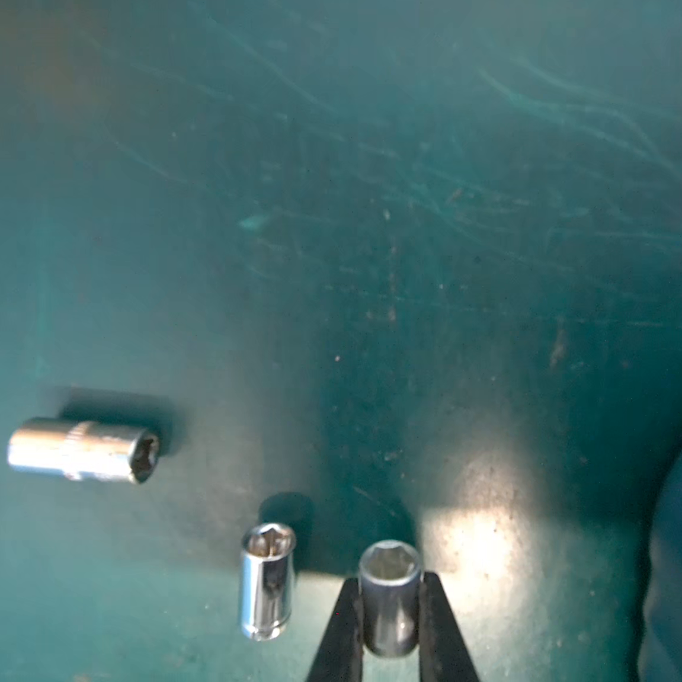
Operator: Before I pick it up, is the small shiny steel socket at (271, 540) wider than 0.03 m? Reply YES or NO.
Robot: NO
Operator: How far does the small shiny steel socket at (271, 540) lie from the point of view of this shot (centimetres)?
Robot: 9.4
